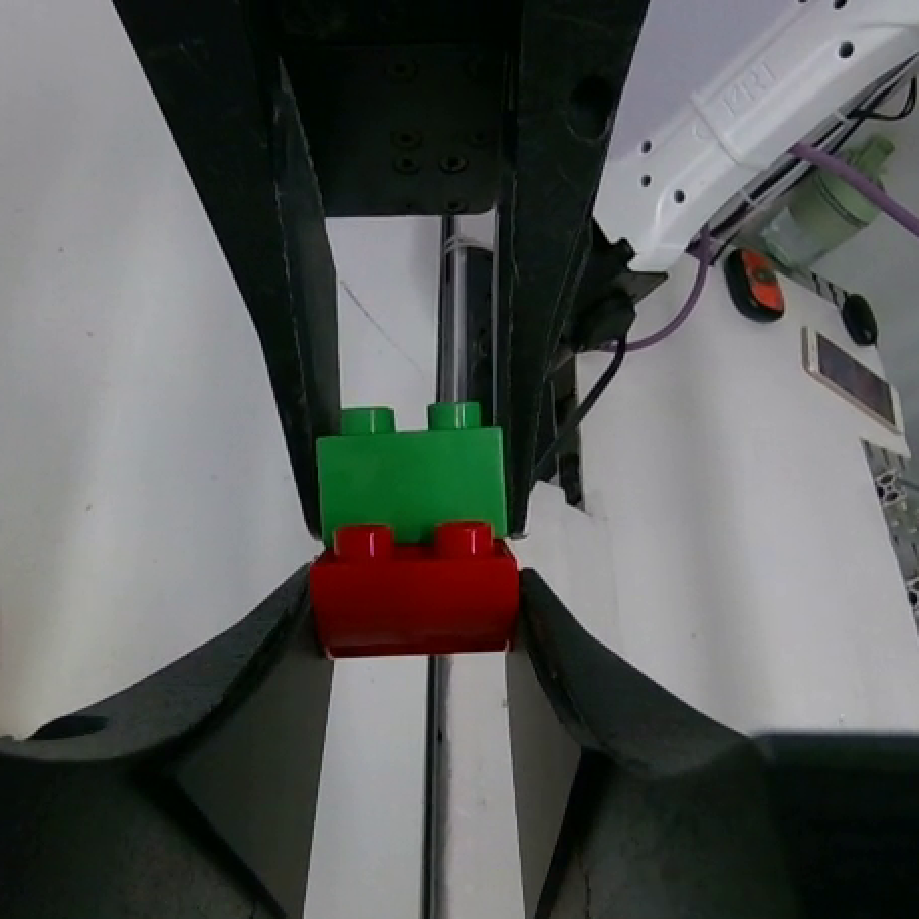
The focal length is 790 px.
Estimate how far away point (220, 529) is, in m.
0.425
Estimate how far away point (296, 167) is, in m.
0.133
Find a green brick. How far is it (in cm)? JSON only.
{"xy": [403, 481], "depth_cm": 13.6}
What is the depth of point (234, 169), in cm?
12.2
